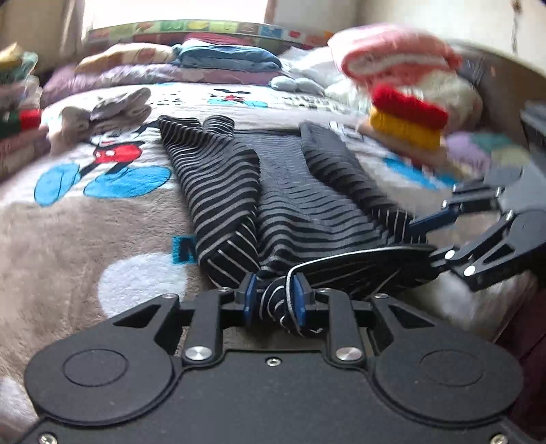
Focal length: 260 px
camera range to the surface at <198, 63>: 1.064 metres.
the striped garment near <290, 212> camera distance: 0.216 metres.
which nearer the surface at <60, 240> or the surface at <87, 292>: The surface at <87, 292>.
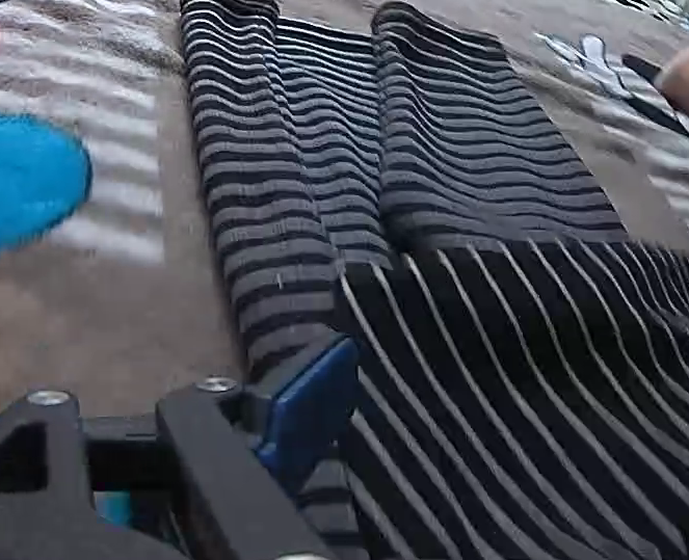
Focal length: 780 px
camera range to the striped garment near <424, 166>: 0.314 metres.
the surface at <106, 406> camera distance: 0.198 metres.
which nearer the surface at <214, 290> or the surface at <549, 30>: The surface at <214, 290>.
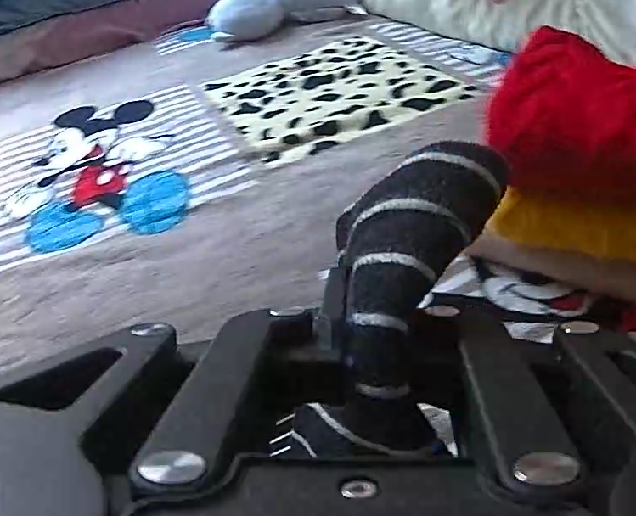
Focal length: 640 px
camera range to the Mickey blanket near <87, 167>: 0.701 metres.
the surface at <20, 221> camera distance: 0.630 metres.
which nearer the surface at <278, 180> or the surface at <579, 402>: The surface at <579, 402>.
